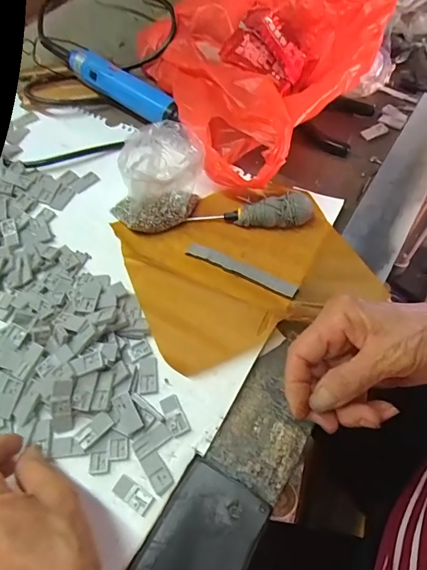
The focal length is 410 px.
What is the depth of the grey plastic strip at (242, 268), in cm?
36.3
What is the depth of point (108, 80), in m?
0.457
